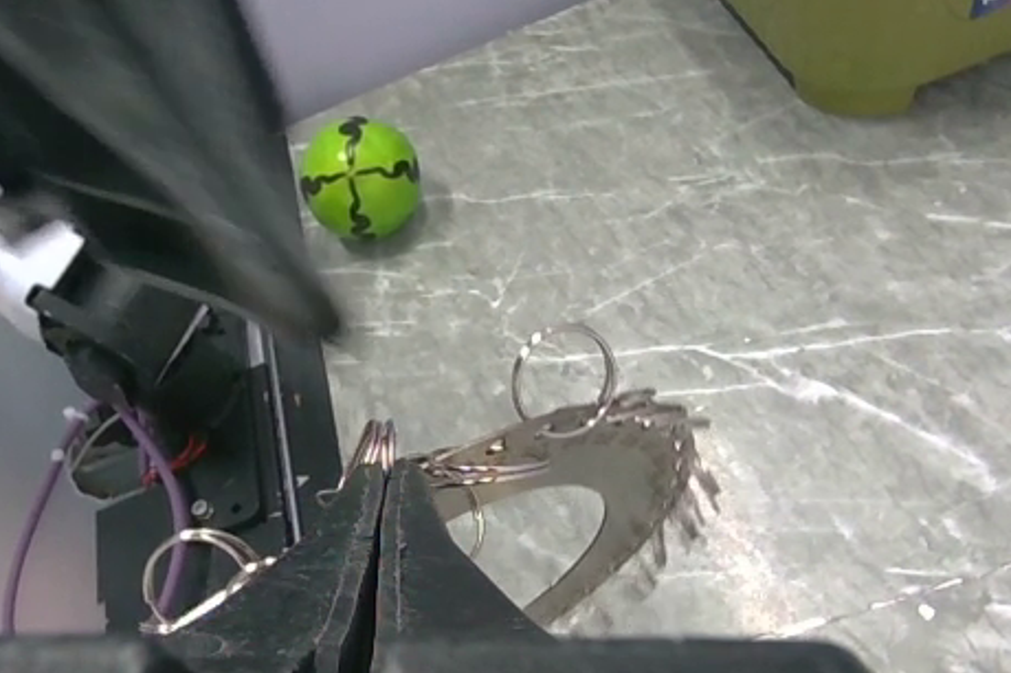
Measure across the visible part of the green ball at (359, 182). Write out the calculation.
True size ≈ 7.8 cm
Edges: (359, 117), (359, 238)
Apparent size = 238 - 117 = 121 px
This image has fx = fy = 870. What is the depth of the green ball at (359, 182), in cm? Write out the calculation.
Depth = focal length × true size / apparent size = 870 × 7.8 / 121 = 56.1 cm
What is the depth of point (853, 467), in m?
0.423
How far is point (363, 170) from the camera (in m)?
0.553
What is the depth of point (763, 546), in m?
0.417
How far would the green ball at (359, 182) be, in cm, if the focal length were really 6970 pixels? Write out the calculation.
Depth = focal length × true size / apparent size = 6970 × 7.8 / 121 = 449.3 cm
